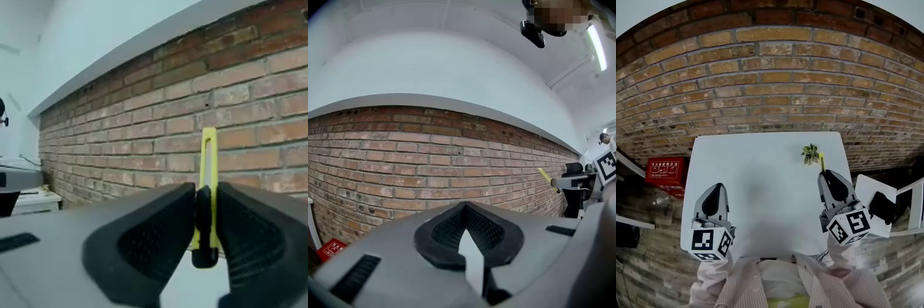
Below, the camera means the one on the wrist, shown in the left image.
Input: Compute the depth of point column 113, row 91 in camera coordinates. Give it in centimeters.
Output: 83.5 cm
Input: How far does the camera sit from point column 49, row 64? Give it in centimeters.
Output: 126.2 cm
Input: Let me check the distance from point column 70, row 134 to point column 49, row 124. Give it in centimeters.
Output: 55.4 cm
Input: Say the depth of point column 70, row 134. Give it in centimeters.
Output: 119.8 cm
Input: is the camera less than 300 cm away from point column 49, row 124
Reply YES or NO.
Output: YES
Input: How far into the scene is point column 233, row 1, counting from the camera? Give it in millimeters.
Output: 309 mm
